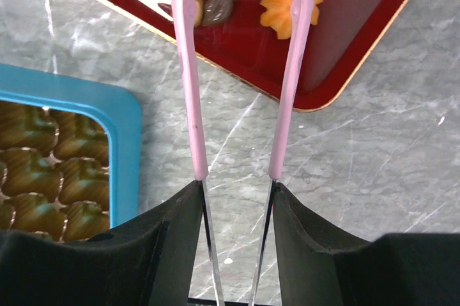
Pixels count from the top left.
[INFO] nearer jaws the orange flower-shaped cookie seen at (x=275, y=17) vs the teal tin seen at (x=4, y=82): the orange flower-shaped cookie
[INFO] fingertips to the red tray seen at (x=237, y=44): 12.3 cm
